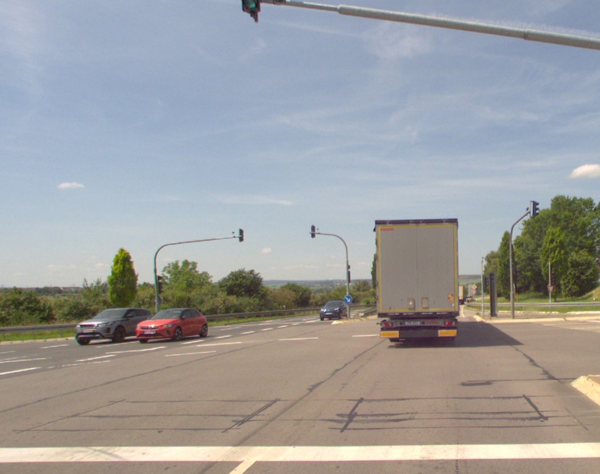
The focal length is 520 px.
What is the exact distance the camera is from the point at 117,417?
25.1ft

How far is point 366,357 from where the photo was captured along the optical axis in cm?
1365

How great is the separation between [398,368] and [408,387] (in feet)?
8.03

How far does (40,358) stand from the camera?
778 inches

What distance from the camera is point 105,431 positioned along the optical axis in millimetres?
6645

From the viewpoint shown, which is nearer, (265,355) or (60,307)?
(265,355)

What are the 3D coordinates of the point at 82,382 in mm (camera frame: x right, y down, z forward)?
(-4176, 2944, 11450)

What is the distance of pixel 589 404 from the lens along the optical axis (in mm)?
6227

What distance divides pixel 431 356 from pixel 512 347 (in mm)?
3572

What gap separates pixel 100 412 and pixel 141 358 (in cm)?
872

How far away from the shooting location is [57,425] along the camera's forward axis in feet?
24.1

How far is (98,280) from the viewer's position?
168ft

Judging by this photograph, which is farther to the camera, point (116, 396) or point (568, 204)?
point (568, 204)

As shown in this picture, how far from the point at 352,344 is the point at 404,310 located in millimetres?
3464

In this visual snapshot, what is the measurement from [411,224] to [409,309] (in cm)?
252

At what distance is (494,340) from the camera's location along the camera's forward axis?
17.4m

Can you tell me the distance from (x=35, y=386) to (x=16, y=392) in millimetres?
674

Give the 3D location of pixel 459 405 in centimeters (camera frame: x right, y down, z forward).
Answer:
(223, 233, 677)

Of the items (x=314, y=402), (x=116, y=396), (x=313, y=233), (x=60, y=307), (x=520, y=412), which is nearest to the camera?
(x=520, y=412)

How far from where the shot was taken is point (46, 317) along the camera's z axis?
4944 centimetres

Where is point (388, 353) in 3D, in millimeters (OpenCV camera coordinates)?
(2586, 3316, 14551)

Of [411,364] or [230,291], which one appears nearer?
[411,364]

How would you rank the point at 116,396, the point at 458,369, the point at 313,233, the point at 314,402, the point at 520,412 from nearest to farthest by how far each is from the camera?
the point at 520,412, the point at 314,402, the point at 116,396, the point at 458,369, the point at 313,233
